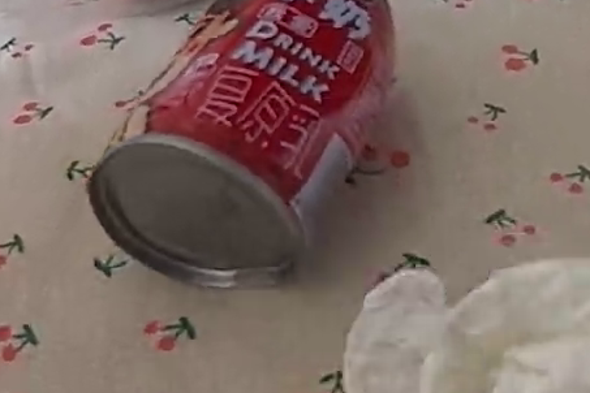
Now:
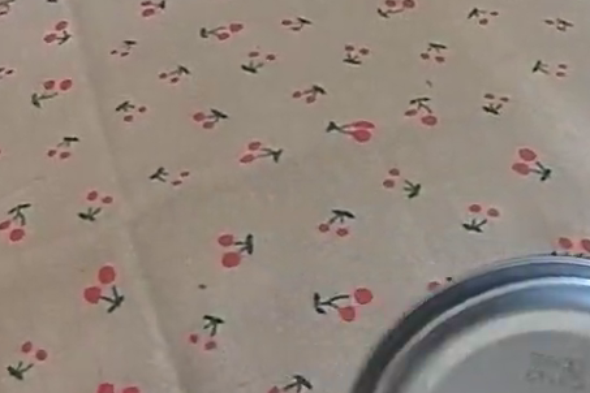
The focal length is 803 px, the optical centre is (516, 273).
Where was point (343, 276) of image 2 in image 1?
out of view
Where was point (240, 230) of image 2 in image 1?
out of view
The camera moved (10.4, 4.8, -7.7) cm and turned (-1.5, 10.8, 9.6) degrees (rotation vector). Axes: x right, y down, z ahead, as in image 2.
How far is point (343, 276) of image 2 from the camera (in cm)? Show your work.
In image 1: out of view, so can't triangulate
Depth ≈ 24.3 cm
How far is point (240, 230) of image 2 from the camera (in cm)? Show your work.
In image 1: out of view, so can't triangulate
Depth ≈ 24.7 cm
